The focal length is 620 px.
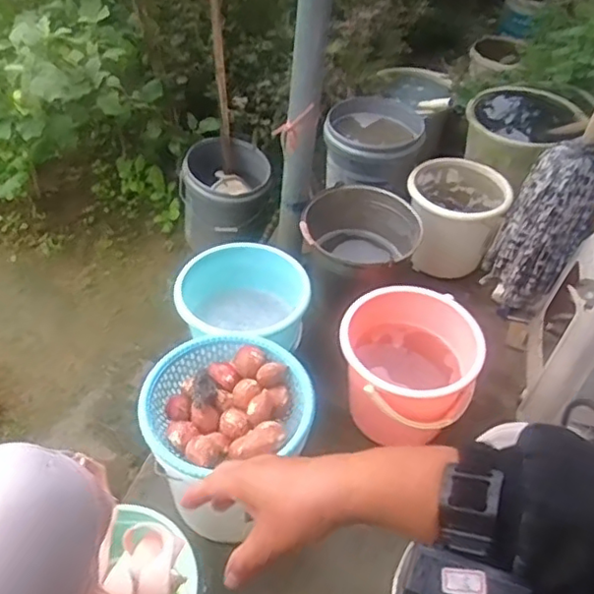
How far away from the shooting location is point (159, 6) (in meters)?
2.53

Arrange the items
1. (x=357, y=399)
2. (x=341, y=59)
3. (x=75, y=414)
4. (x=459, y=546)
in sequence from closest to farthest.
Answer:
1. (x=459, y=546)
2. (x=357, y=399)
3. (x=75, y=414)
4. (x=341, y=59)

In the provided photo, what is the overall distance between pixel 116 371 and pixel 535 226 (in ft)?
4.38

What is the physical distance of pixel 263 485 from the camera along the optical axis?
43.1 centimetres

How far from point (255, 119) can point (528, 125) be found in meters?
1.18

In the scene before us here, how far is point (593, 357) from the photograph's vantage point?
1.41 m

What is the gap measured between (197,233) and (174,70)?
0.67 m

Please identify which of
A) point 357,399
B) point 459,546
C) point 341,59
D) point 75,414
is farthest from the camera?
point 341,59

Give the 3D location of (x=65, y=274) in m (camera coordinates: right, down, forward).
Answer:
(-0.786, -0.075, 2.096)

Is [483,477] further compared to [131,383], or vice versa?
[131,383]

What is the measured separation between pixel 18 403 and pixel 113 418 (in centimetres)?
30.3

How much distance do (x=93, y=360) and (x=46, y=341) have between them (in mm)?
155

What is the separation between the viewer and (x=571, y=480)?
0.36 meters

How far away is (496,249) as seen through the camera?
5.621 feet

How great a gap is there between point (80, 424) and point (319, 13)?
1358 millimetres

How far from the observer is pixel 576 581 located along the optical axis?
35.3cm

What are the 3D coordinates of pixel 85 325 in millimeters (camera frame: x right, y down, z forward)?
(-700, 93, 2040)

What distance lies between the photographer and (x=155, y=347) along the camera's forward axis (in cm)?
212.0

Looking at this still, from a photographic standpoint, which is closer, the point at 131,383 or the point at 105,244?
the point at 131,383

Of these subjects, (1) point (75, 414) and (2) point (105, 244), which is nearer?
(1) point (75, 414)

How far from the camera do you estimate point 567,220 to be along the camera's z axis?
1.53 meters

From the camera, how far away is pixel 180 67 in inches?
97.37

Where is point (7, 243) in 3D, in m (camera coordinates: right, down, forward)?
(-1.123, -0.208, 2.395)
